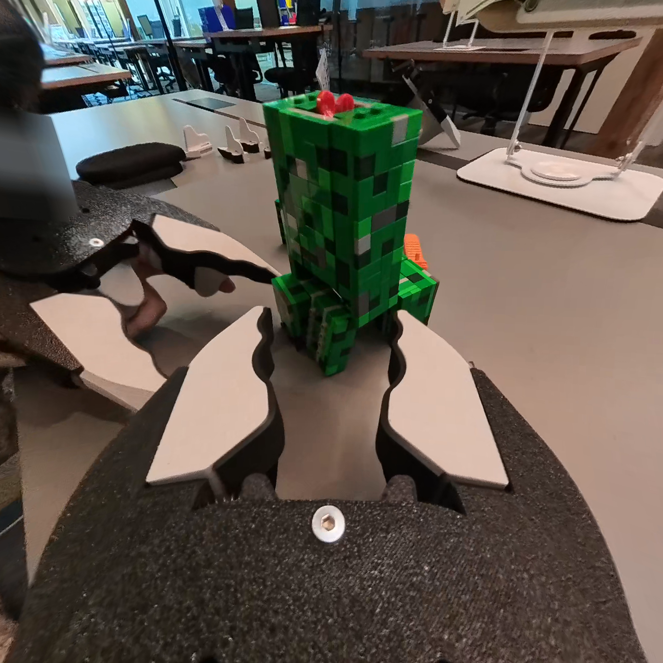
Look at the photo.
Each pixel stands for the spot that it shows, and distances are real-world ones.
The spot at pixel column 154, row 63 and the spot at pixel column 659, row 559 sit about 7.006 m from each other.
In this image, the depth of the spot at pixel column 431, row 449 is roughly 0.066 m.
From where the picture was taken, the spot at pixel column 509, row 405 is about 0.078 m away.
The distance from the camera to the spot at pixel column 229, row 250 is 0.193 m.
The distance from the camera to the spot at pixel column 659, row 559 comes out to 0.125 m.
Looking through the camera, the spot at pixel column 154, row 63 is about 4.558 m away.
